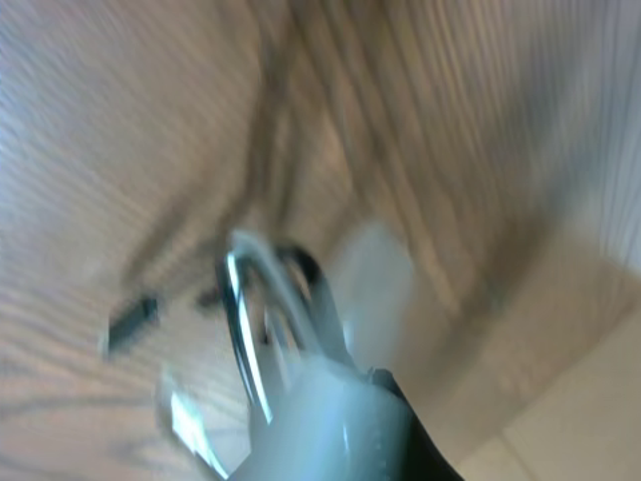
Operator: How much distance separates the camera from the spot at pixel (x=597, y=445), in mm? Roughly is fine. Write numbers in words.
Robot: Seven hundred twenty-three millimetres
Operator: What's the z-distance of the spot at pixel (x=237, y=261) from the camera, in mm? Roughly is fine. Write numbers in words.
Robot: Two hundred forty-two millimetres
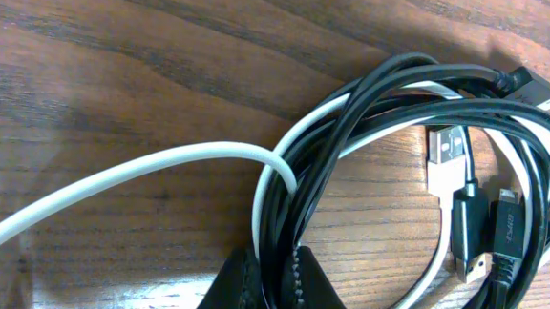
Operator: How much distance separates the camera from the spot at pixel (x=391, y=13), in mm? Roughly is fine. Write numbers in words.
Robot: One hundred one millimetres
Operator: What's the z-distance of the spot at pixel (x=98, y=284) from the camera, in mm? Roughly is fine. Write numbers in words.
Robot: Eighty-six millimetres
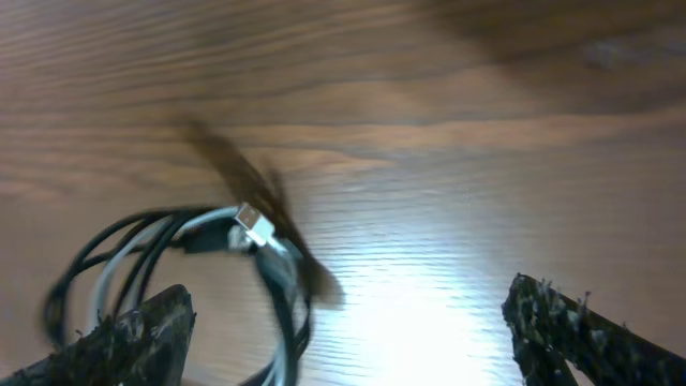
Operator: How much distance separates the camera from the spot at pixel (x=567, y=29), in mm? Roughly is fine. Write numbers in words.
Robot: One hundred sixty-seven millimetres
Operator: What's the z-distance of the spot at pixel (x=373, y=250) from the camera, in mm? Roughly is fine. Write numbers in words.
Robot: Two hundred seventeen millimetres
